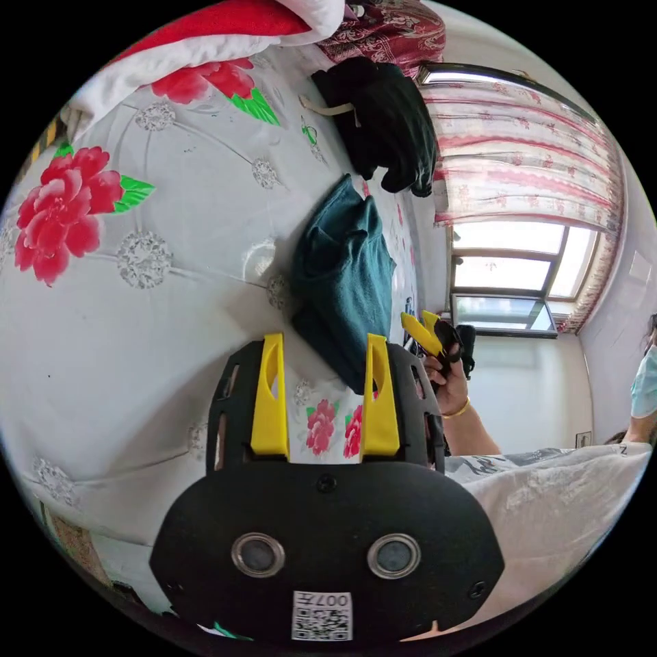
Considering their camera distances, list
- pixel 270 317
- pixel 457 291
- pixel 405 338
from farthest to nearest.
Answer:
pixel 457 291 > pixel 405 338 > pixel 270 317

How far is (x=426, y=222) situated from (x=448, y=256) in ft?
1.60

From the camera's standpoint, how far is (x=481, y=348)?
228.4cm

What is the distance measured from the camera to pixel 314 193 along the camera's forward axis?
0.23 m

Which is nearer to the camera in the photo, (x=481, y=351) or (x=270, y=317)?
(x=270, y=317)

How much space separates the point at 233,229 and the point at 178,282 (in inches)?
2.63

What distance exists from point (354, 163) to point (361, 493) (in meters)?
0.56

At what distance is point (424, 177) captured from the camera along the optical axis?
374 millimetres

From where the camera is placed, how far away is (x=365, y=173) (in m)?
0.37

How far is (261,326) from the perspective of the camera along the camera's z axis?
171 mm

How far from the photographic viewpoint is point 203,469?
0.11 metres

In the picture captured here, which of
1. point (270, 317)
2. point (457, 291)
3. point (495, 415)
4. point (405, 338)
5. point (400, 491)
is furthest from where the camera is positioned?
point (457, 291)

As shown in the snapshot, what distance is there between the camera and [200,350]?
119 mm

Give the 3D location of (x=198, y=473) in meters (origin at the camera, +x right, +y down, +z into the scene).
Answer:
(-0.098, 0.104, 0.099)

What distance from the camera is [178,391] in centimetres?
10.1

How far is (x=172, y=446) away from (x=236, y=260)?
0.15 m

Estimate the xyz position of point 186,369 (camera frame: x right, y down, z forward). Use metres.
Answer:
(-0.098, 0.024, 0.108)

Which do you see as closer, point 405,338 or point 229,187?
point 229,187

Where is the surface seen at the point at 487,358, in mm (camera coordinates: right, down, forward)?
(2209, 347, 2163)

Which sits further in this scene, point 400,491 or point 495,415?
point 495,415

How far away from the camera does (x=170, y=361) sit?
97 millimetres

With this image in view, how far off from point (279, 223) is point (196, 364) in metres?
0.16

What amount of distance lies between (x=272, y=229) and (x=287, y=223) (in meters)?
0.03
